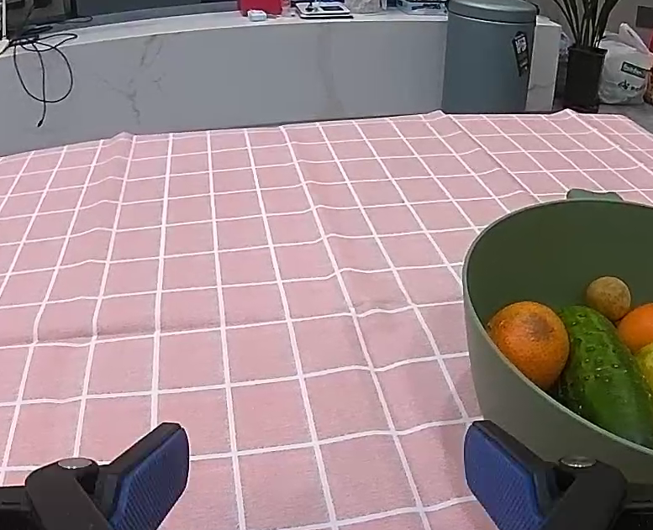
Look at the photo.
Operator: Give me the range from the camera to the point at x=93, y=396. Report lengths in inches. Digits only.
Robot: 12.2
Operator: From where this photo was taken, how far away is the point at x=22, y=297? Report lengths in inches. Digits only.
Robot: 15.2
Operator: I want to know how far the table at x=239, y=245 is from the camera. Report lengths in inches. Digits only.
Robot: 17.3
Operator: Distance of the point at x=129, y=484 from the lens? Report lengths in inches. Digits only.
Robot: 4.1
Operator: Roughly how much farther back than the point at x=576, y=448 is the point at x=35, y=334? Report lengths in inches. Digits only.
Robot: 5.9
